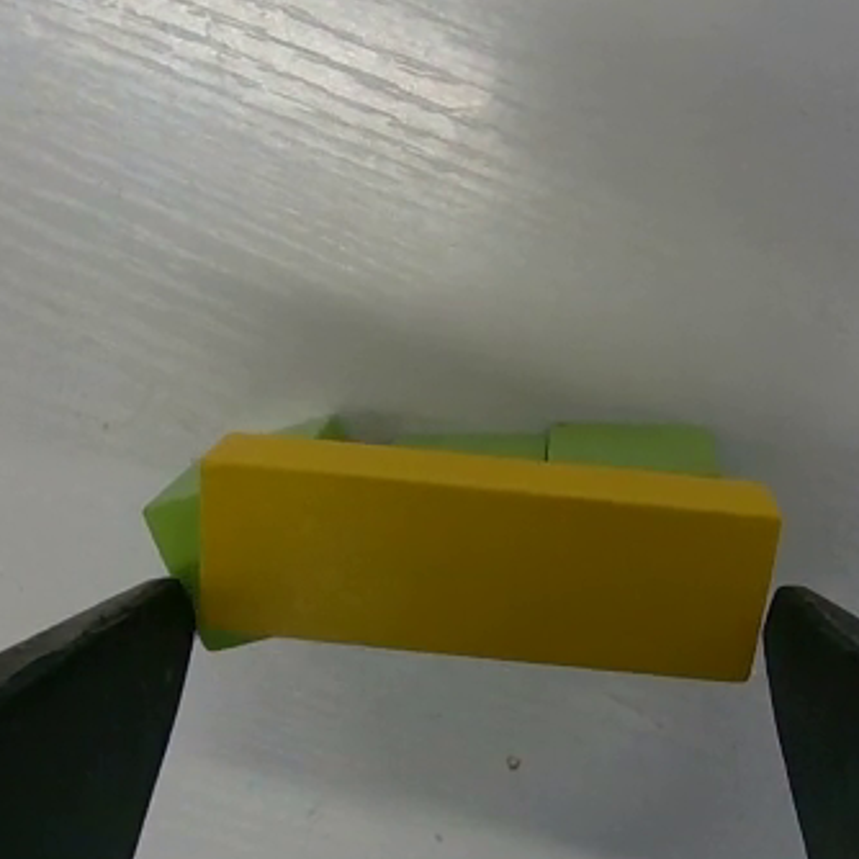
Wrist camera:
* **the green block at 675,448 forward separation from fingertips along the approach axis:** 2.3cm.
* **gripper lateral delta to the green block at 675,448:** Right 3.1cm.
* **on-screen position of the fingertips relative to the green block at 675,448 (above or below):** Below.
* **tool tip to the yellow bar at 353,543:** 2.7cm.
